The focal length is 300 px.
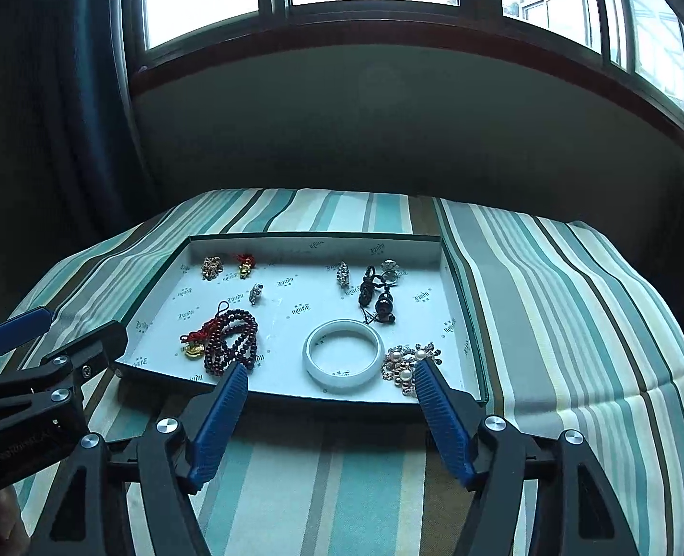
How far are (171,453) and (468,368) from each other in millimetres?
219

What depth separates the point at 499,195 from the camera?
2.396 ft

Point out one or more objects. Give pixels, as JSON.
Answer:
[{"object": "black cord pendant", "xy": [378, 296]}]

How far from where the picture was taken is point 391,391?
0.721 ft

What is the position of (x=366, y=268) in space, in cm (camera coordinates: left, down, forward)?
(-2.9, -1.1, 34.5)

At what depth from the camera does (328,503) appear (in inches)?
6.00

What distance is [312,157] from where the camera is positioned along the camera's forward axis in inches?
29.97

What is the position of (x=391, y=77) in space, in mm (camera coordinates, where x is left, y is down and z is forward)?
(-127, -495, 596)

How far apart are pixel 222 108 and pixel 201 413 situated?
862 mm

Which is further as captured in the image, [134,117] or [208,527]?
[134,117]

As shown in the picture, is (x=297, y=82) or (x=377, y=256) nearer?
(x=377, y=256)

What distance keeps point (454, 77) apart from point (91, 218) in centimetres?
108.8

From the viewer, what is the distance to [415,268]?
0.343m

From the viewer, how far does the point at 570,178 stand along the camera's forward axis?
2.085 ft

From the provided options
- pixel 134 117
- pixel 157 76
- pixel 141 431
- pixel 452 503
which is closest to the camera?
pixel 452 503

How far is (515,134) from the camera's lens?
61.5 cm

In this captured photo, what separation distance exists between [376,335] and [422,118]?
629mm

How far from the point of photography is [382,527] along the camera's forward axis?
0.137 m
